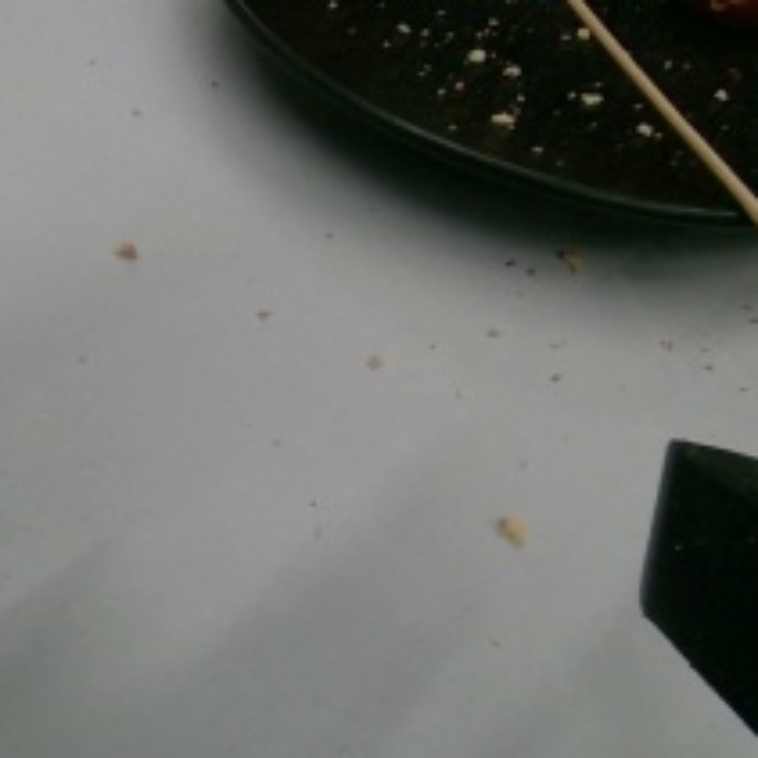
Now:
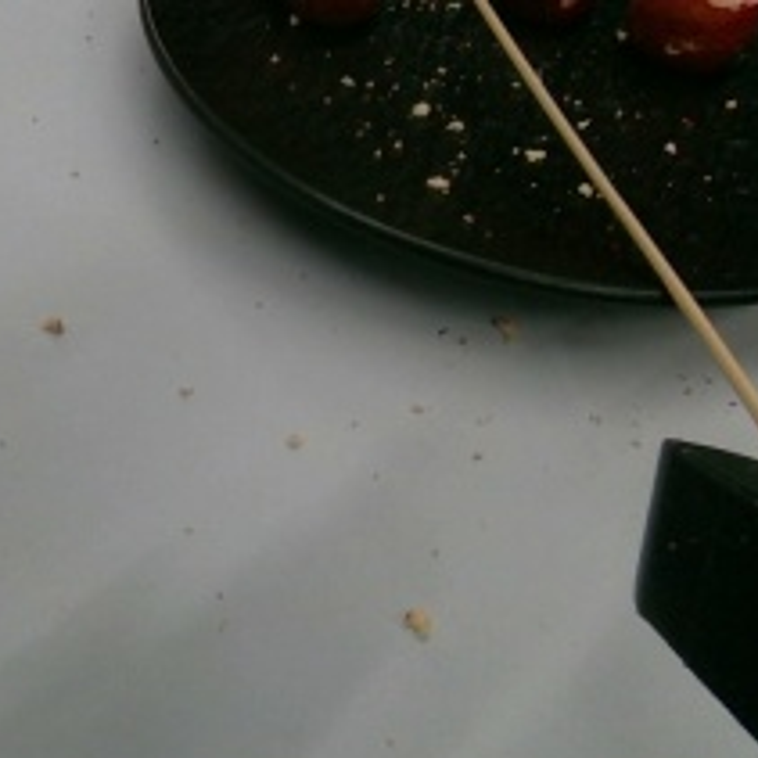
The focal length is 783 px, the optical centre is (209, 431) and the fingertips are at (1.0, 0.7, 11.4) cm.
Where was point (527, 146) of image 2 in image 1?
[583, 90]
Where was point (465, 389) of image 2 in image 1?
[537, 316]
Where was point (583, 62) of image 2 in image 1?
[628, 19]
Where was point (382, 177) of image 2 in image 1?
[448, 113]
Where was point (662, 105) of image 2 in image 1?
[709, 58]
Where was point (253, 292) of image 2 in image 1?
[322, 224]
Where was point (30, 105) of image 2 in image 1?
[87, 47]
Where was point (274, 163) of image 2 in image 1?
[347, 89]
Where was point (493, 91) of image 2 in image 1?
[544, 42]
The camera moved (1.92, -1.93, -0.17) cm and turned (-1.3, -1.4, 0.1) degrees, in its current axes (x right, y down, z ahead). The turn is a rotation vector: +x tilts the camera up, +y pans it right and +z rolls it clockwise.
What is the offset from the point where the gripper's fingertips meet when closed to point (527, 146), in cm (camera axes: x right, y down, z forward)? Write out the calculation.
Match in image 1: (583, 90)
Lens distortion: small
Corrected for the turn = (583, 90) rotated by (1.3, 1.4, -0.1) degrees = (610, 64)
Disparity in x = 610 - 527 = 83 px
Pixels from centre = 610 - 209 = 401 px
Depth = (focal length × move right - pixels from centre × move ahead) / disparity = (783 × 1.92 - 401 × (-0.17)) / 83 = (1503.36 - (-68.17)) / 83 = 1571.53 / 83 = 18.9 cm
Right of the camera = (x - centre x) × depth / focal length = (527 - 209) × 18.9 / 783 = 7.7 cm
Down from the camera = (y - centre y) × depth / focal length = (146 - 431) × 18.9 / 783 = -6.9 cm
From the fingertips = (right, down, depth) - fingertips = (7.7, -6.9, 18.9) - (1.0, 0.7, 11.4) = (6.7, -7.6, 7.5) cm
Between the fingers? no
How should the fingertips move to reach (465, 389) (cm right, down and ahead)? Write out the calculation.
Match in image 1: (537, 316)
Lens distortion: small
Corrected for the turn = (537, 316) rotated by (1.3, 1.4, -0.1) degrees = (561, 296)
Disparity in x = 561 - 465 = 96 px
Pixels from centre = 561 - 209 = 352 px
Depth = (focal length × move right - pixels from centre × move ahead) / disparity = (783 × 1.92 - 352 × (-0.17)) / 96 = (1503.36 - (-59.84)) / 96 = 1563.2 / 96 = 16.3 cm
Right of the camera = (x - centre x) × depth / focal length = (465 - 209) × 16.3 / 783 = 5.3 cm
Down from the camera = (y - centre y) × depth / focal length = (389 - 431) × 16.3 / 783 = -0.9 cm
From the fingertips = (right, down, depth) - fingertips = (5.3, -0.9, 16.3) - (1.0, 0.7, 11.4) = (4.3, -1.6, 4.9) cm
Between the fingers? no
